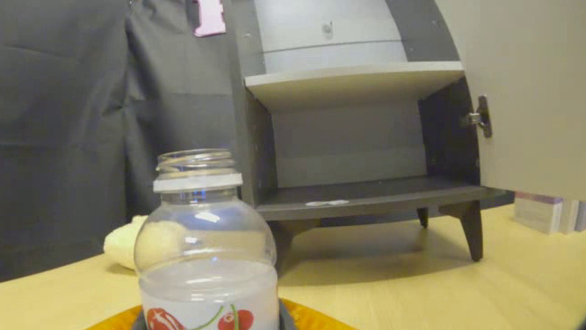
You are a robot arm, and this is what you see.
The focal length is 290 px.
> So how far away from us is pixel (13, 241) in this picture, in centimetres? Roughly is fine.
Approx. 53 cm.
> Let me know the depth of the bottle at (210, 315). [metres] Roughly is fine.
Approx. 0.10 m.
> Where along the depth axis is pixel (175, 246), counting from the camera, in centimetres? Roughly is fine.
Approx. 11 cm.
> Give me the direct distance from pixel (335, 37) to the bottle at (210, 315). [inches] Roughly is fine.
Approx. 31 in.
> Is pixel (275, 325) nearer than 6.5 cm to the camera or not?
No.
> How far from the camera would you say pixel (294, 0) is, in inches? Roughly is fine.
Approx. 28 in.
